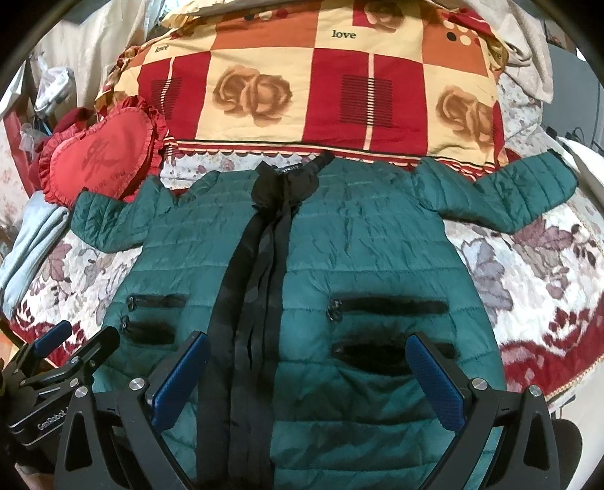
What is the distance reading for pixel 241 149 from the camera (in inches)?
18.93

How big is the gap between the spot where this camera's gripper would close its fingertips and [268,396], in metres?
0.081

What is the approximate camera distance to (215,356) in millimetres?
184

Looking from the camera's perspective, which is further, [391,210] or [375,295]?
[391,210]

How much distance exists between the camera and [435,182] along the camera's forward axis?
0.977 feet

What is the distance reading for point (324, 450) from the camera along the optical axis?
0.143 metres

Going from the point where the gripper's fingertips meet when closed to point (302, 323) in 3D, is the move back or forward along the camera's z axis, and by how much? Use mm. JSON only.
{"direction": "forward", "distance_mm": 69}

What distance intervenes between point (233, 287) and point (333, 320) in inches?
4.08

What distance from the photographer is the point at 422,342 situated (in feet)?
0.302

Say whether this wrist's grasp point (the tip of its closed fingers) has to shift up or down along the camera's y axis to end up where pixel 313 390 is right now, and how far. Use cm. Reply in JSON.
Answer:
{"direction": "down", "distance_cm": 5.9}

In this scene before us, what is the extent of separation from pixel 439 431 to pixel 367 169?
1.396ft

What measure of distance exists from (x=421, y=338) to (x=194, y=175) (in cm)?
60.4

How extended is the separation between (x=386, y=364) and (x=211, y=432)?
6.21 inches

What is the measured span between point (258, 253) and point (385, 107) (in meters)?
0.444

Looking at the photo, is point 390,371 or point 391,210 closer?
point 390,371

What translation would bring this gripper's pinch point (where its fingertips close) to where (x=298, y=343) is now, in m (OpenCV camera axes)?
(-0.006, 0.027, 0.059)

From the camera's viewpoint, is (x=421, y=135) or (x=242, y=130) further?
(x=242, y=130)

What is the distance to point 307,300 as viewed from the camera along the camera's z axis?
0.212m

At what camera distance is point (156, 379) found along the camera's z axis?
6.6cm

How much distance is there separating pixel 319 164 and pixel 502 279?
388 mm

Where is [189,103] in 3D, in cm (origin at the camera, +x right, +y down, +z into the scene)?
(-29.6, -42.5, 43.9)

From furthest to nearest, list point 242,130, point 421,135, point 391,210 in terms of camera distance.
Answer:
point 242,130 > point 421,135 > point 391,210

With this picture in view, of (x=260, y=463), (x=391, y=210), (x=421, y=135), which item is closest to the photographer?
(x=260, y=463)

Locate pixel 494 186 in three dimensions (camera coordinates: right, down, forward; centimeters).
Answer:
(38.4, -16.3, 33.4)

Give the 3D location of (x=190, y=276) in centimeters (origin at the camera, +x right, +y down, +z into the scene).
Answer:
(-13.3, 1.0, 25.0)

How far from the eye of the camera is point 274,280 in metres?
0.232

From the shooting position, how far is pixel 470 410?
0.050m
